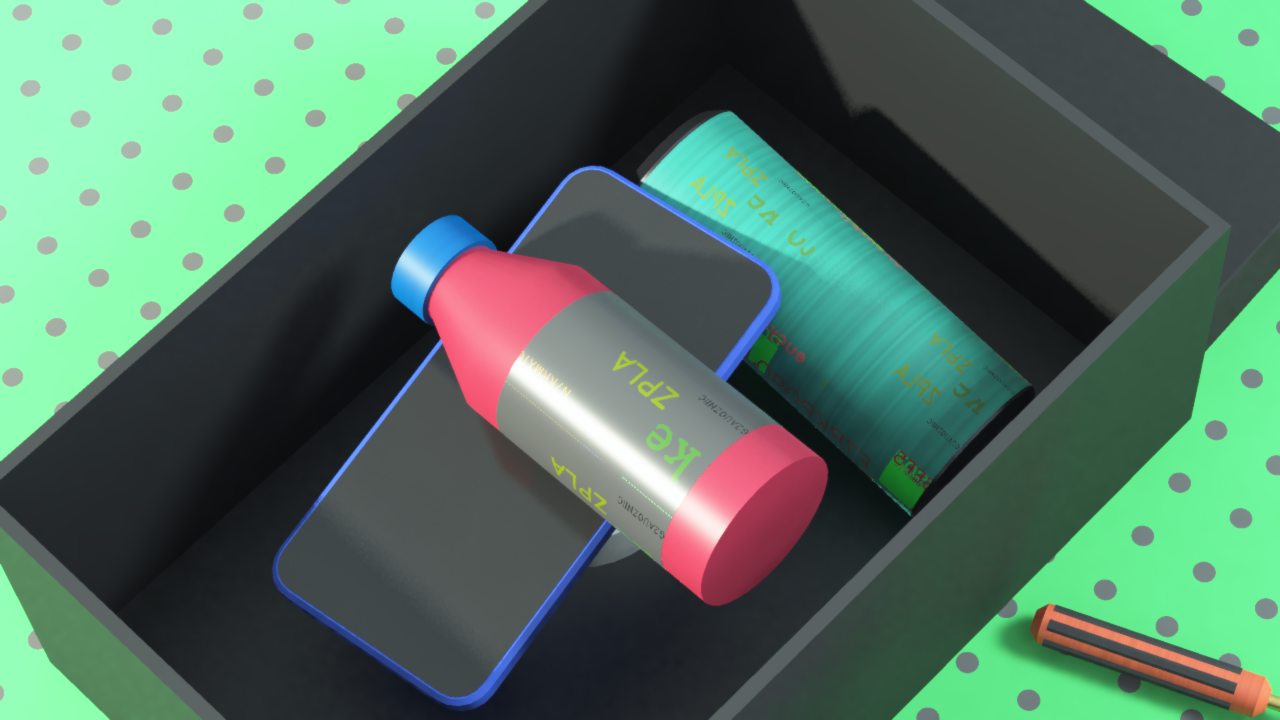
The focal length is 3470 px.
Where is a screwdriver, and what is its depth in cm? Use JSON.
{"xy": [1152, 660], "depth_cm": 103.1}
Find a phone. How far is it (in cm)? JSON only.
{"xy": [469, 505], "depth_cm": 100.2}
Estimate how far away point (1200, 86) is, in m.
1.094
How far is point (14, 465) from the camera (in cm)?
95.9
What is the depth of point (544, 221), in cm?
103.4
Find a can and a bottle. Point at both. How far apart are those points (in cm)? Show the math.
Can: at (842, 316), depth ≈ 102.3 cm
Bottle: at (615, 409), depth ≈ 95.0 cm
Difference across the image ≈ 7.1 cm
Depth difference = 102.3 - 95.0 = 7.3 cm
Distance = √(difference across the image² + depth difference²) = √(7.1² + 7.3²) = 10.2 cm
